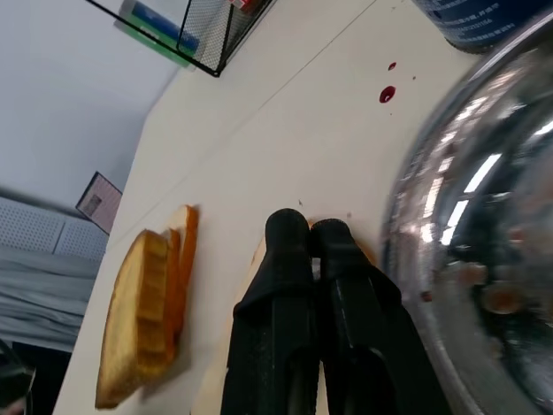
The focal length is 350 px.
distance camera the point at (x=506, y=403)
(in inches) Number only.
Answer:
3.5
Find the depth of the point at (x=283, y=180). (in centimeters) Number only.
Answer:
24.1
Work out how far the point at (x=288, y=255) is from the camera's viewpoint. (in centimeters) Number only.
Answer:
7.7
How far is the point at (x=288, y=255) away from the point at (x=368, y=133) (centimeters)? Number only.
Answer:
13.0
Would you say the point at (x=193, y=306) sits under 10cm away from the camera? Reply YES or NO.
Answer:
NO
